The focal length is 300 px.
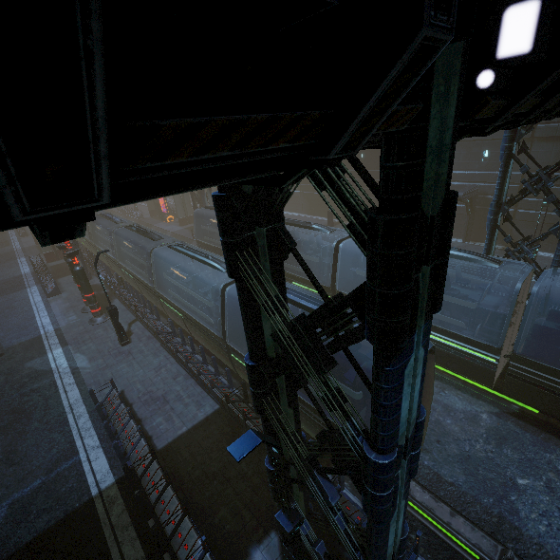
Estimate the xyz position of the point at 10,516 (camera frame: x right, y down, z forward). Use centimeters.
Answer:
(-878, 773, 1008)

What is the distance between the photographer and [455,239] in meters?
27.7

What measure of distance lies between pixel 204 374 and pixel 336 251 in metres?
9.25

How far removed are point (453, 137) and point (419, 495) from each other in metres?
11.1

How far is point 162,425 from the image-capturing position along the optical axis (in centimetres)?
1266

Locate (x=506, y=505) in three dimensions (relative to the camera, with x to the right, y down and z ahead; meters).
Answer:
(7.30, 7.27, 9.71)

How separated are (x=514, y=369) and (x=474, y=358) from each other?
1.38 meters

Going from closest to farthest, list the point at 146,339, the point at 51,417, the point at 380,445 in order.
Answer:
1. the point at 380,445
2. the point at 51,417
3. the point at 146,339

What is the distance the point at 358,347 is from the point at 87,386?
13512 millimetres

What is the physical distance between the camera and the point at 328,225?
32527 mm

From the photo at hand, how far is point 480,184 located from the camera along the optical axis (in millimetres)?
24871

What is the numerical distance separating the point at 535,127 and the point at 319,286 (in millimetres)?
26723

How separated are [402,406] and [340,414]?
85 cm

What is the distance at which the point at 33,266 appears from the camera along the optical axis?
29.9 m

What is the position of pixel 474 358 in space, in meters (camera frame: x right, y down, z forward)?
(8.00, 3.23, 12.40)

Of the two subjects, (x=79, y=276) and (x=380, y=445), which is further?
(x=79, y=276)

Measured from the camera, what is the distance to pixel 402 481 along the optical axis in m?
4.45

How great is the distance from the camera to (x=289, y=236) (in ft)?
16.1

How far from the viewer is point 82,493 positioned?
10.5m

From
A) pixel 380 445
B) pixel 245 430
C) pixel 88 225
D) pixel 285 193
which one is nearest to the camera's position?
pixel 380 445

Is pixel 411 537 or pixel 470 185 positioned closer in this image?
pixel 411 537

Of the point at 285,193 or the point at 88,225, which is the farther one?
the point at 88,225

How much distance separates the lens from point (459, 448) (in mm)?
11523
